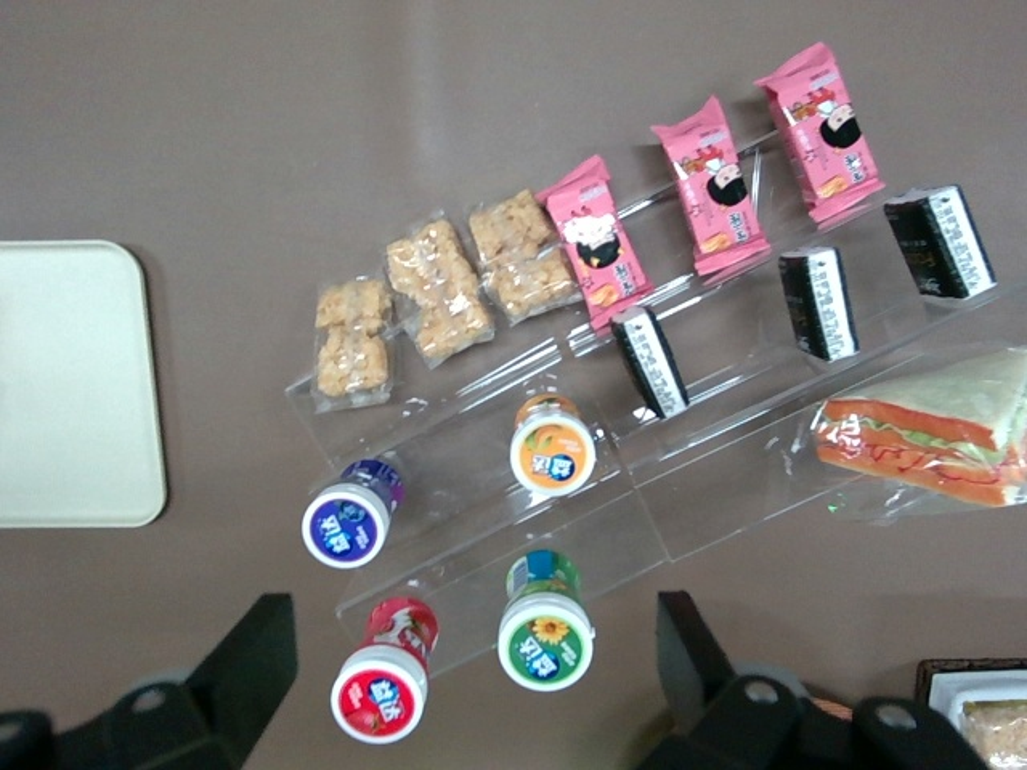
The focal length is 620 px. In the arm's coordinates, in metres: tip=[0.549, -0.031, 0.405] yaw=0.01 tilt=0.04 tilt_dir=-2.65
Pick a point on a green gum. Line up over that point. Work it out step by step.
Green gum: pixel (546, 631)
Going straight down, the gripper lands at: (529, 377)
Gap right in the picture ~ 0.015 m
Gap up in the picture ~ -0.117 m
Picture right, in the arm's axes = (cos(yaw), sin(yaw)) = (cos(0.01), sin(0.01)) = (1.000, 0.010)
Picture up, in the arm's axes = (-sin(yaw), cos(yaw)) = (-0.010, 1.000)
Move = gap right * picture right + gap up * picture up = 0.015 * (1.000, 0.010) + (-0.117) * (-0.010, 1.000) = (0.016, -0.117) m
Goal = tip + move = (0.549, -0.031) + (0.016, -0.117) = (0.565, -0.148) m
Distance to move = sqrt(0.016**2 + (-0.117)**2) = 0.118 m
Lined up to begin with (within 0.02 m)? 0.118 >= 0.02, so no
